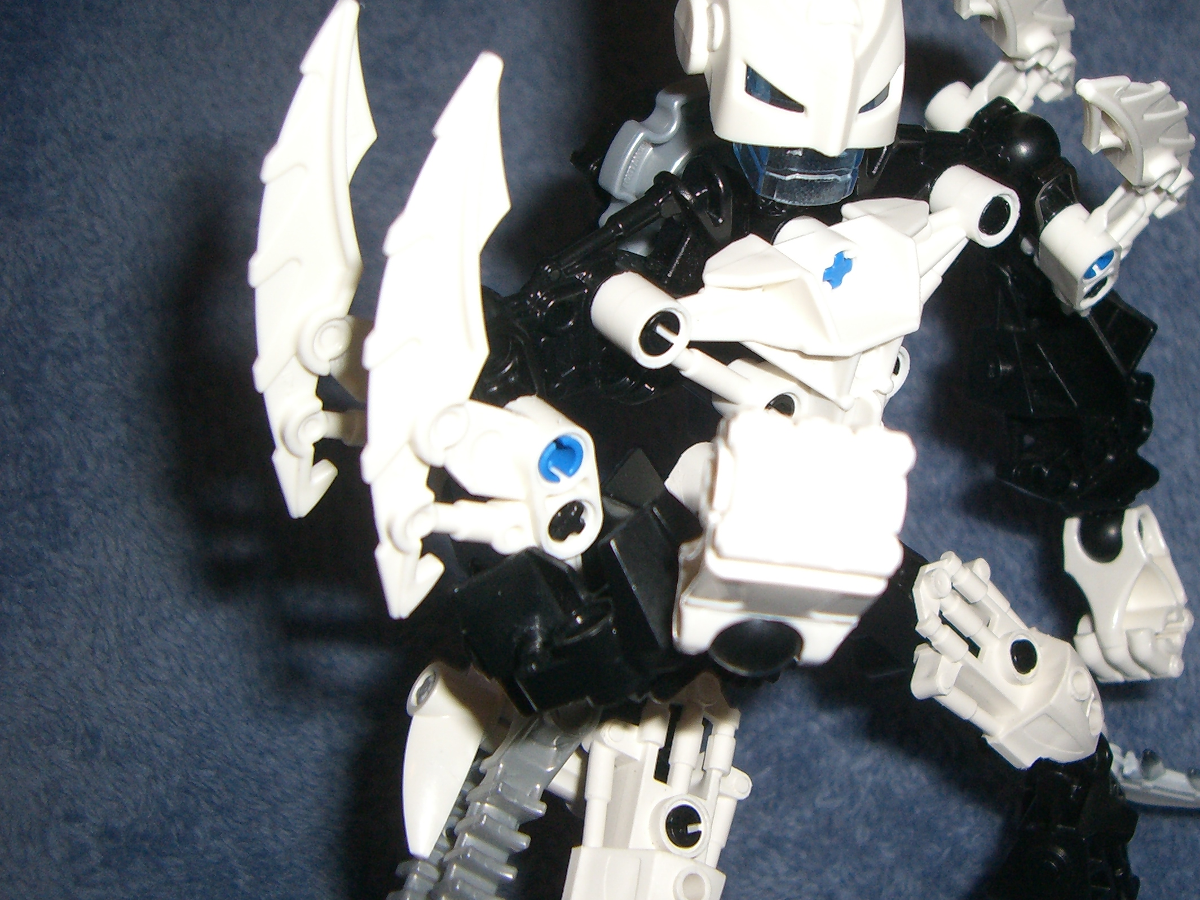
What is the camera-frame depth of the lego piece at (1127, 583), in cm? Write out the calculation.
Edges: (1131, 506), (1131, 680)
True size across the line of sight ≈ 3.6 cm
Size in the image = 680 - 506 = 174 px
Focal length ≈ 1740 px
Depth = focal length × true size / size in the image = 1740 × 3.6 / 174 = 36.0 cm
